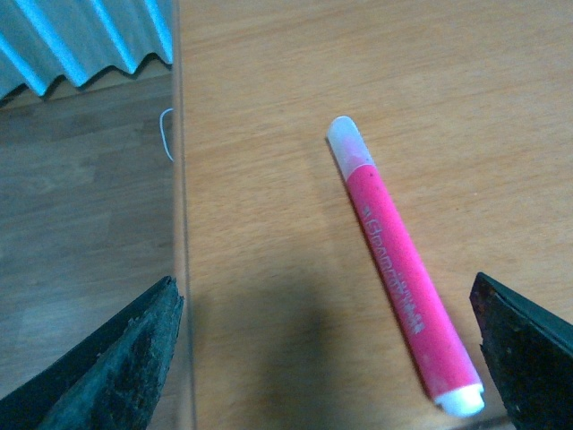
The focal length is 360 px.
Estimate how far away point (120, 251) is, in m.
0.830
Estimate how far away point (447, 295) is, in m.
0.138
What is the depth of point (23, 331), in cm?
74.2
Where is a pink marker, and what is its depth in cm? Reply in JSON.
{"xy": [396, 263], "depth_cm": 13.4}
